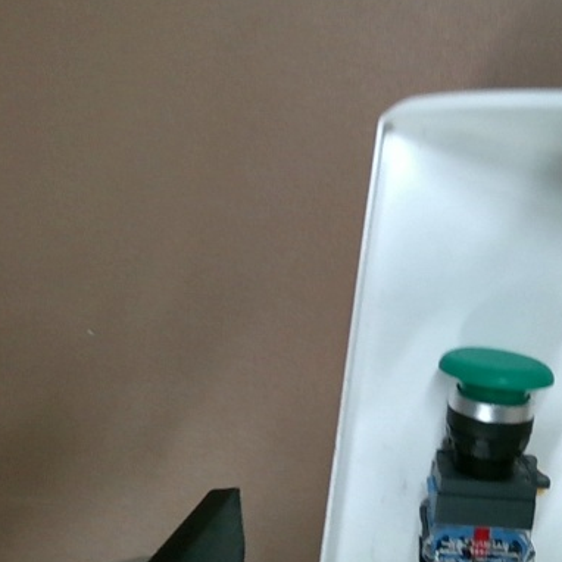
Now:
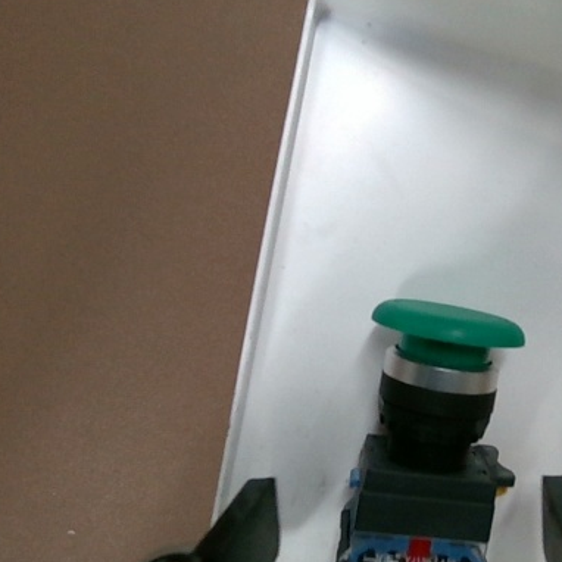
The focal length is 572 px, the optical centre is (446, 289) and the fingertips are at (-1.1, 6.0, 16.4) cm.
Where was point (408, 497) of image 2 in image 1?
[471, 498]
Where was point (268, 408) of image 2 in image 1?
[362, 432]
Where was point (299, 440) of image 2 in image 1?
[385, 455]
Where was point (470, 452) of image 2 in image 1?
[515, 462]
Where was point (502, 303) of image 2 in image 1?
[535, 344]
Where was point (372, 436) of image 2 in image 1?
[441, 451]
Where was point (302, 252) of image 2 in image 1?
[381, 316]
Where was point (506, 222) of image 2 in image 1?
[536, 281]
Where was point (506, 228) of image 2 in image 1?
[536, 286]
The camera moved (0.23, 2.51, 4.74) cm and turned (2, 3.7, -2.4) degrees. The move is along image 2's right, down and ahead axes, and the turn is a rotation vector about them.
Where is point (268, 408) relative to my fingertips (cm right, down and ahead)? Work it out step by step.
Match in image 1: (362, 432)
Lens distortion: small
Corrected for the turn = (362, 432) rotated by (-2, -3.7, 2.4) degrees = (316, 451)
Parallax in x = 316 − 268 = 48 px
Pixels from centre = 316 − 446 = -130 px
Depth = (focal length × move right − pixels from centre × move ahead) / parallax = (572 × 0.23 − (-130) × 4.74) / 48 = (131.56 − (-616.2)) / 48 = 747.76 / 48 = 15.6 cm
Right of the camera = (x − centre x) × depth / focal length = (268 − 446) × 15.6 / 572 = -4.9 cm
Down from the camera = (y − centre y) × depth / focal length = (408 − 289) × 15.6 / 572 = 3.2 cm
Offset = (right, down, depth) − fingertips = (-4.9, 3.2, 15.6) − (-1.1, 6.0, 16.4) = (-3.8, -2.8, -0.8) cm
Between the fingers? no
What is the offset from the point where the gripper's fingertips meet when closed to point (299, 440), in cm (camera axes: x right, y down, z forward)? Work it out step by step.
Match in image 1: (385, 455)
Lens distortion: small
Corrected for the turn = (385, 455) rotated by (-2, -3.7, 2.4) degrees = (339, 475)
Parallax in x = 339 − 299 = 40 px
Pixels from centre = 339 − 446 = -107 px
Depth = (focal length × move right − pixels from centre × move ahead) / parallax = (572 × 0.23 − (-107) × 4.74) / 40 = (131.56 − (-507.18)) / 40 = 638.74 / 40 = 16.0 cm
Right of the camera = (x − centre x) × depth / focal length = (299 − 446) × 16.0 / 572 = -4.1 cm
Down from the camera = (y − centre y) × depth / focal length = (440 − 289) × 16.0 / 572 = 4.2 cm
Offset = (right, down, depth) − fingertips = (-4.1, 4.2, 16.0) − (-1.1, 6.0, 16.4) = (-3.0, -1.8, -0.4) cm
Between the fingers? maybe
